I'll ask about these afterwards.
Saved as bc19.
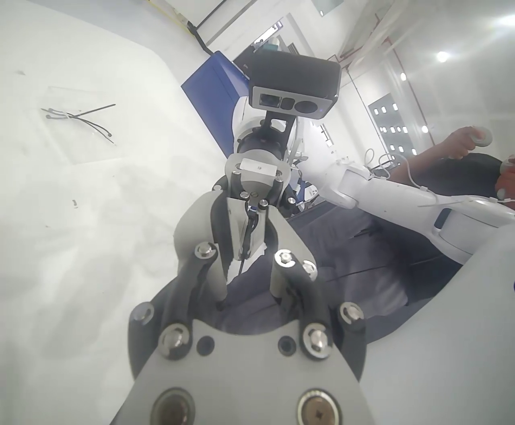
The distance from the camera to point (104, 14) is 5.1 ft.
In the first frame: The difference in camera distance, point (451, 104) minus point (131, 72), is 13.1 ft.
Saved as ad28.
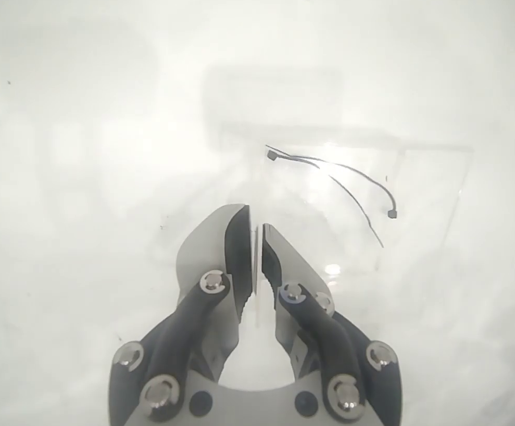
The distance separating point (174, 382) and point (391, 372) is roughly 0.2 ft.
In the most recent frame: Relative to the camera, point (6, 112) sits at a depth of 0.4 ft.
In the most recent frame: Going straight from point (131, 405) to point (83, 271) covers 0.4 ft.
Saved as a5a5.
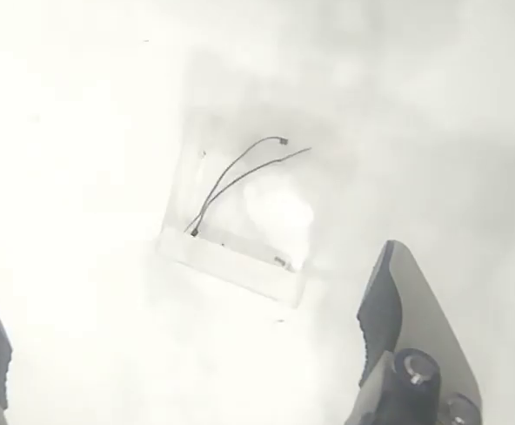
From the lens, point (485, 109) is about 0.8 ft away.
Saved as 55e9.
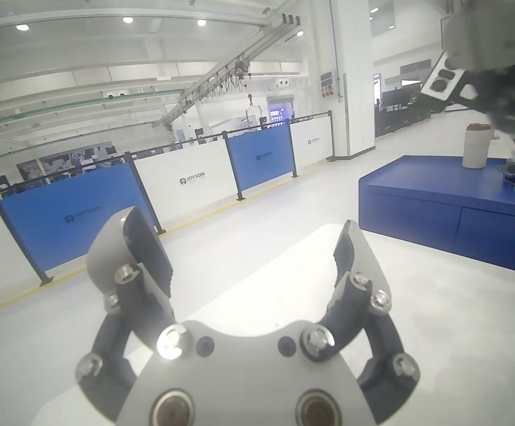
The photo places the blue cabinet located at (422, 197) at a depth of 1.9 ft.
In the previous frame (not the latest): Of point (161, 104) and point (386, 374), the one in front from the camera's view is point (386, 374).
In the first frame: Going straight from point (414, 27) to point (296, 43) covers 9.8 ft.
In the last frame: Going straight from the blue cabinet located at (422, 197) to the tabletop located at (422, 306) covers 1.2 ft.
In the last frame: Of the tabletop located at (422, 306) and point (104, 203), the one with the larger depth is point (104, 203).
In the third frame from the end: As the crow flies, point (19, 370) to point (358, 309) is 0.9 ft.
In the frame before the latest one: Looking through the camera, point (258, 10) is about 0.8 ft away.
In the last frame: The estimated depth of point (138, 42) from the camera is 13.1 ft.
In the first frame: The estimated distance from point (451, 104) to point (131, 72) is 23.5 ft.
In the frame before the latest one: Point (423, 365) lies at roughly 0.3 ft from the camera.
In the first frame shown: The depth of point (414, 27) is 13.8 ft.
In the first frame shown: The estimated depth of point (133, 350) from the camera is 0.2 ft.
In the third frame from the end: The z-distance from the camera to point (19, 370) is 0.6 ft.
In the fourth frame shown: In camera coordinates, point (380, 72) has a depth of 17.1 ft.
